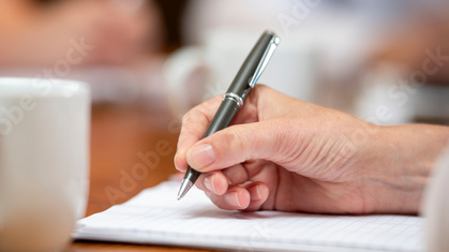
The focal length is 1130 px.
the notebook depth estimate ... 67.9 cm
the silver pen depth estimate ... 76.4 cm
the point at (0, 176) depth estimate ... 59.3 cm
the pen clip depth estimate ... 78.3 cm
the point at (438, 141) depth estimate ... 77.8 cm
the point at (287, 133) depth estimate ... 72.4 cm
